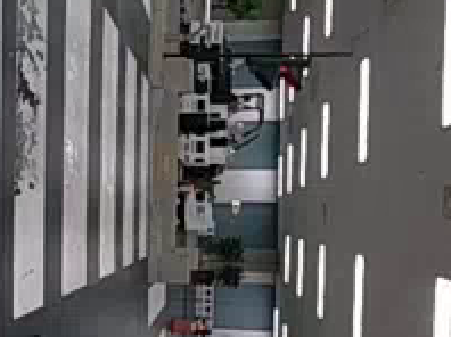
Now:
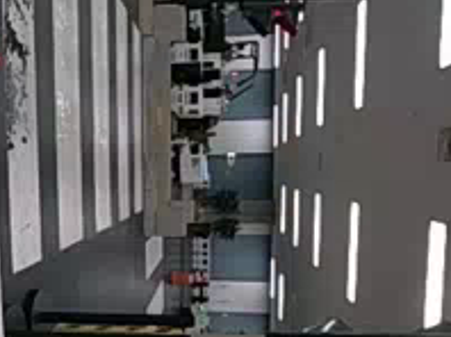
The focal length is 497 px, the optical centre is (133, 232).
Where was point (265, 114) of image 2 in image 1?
[270, 164]
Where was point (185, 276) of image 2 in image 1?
[187, 324]
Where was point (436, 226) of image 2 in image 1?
[442, 283]
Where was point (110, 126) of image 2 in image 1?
[117, 172]
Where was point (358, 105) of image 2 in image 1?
[362, 159]
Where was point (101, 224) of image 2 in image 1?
[104, 269]
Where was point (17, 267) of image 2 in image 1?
[17, 313]
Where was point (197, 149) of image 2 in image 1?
[202, 196]
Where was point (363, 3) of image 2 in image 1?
[365, 62]
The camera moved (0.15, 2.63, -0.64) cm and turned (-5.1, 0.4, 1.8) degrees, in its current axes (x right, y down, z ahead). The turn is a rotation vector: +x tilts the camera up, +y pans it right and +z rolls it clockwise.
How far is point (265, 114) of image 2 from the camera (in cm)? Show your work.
Same point in image 1: (270, 164)
Lens distortion: small
Corrected for the turn = (270, 164) rotated by (5.1, -0.4, -1.8) degrees = (266, 114)
Shift in x = 266 − 265 = 1 px, too small to triangulate
Estimated depth ≈ 1307.8 cm
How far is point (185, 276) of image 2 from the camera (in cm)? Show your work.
Same point in image 1: (187, 324)
Lens distortion: small
Corrected for the turn = (187, 324) rotated by (5.1, -0.4, -1.8) degrees = (185, 277)
Shift in y = 277 − 276 = 1 px, too small to triangulate
Estimated depth ≈ 993.9 cm
